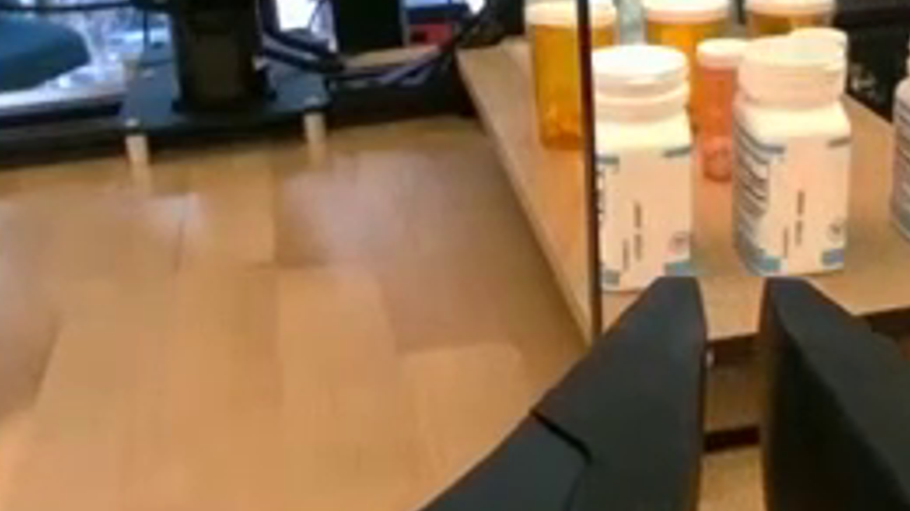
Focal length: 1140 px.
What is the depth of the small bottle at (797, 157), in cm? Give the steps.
Actual size ≈ 4.2 cm
Endpoints: (736, 157), (848, 157)
Size in pixels = 848 - 736 = 112 px
Depth = focal length · actual size / size in pixels = 1140 · 4.2 / 112 = 42.8 cm
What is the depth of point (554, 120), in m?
0.573
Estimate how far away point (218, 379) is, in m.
0.458
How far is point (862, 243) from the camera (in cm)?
45.6
